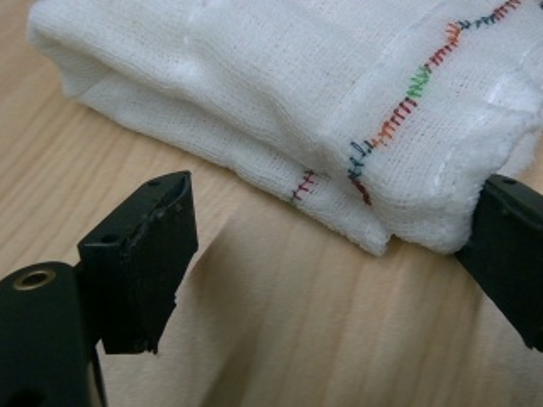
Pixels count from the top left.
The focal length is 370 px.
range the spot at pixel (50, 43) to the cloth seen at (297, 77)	3.4 inches.
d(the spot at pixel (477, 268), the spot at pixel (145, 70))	4.3 inches.
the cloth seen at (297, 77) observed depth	4.0 inches.
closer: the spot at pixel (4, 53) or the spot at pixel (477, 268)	The spot at pixel (477, 268).
